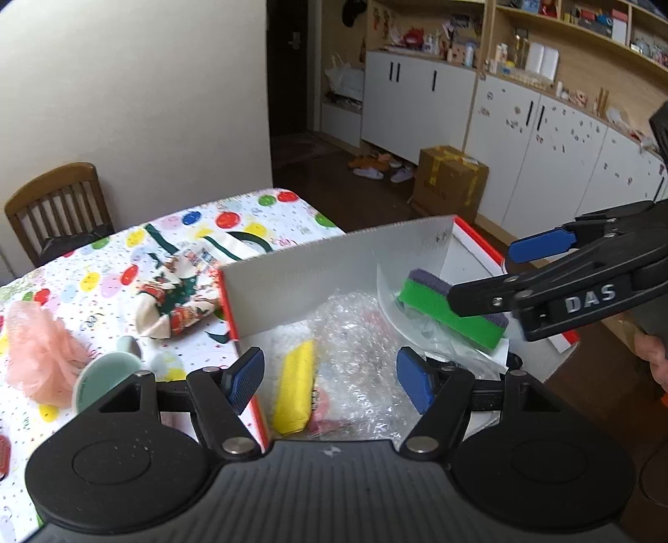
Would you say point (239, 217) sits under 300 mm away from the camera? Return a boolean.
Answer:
False
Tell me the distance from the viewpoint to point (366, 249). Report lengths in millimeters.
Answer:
321
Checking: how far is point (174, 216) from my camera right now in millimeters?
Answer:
505
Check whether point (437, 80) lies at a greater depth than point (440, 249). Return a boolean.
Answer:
True
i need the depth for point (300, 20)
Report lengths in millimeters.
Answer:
2084
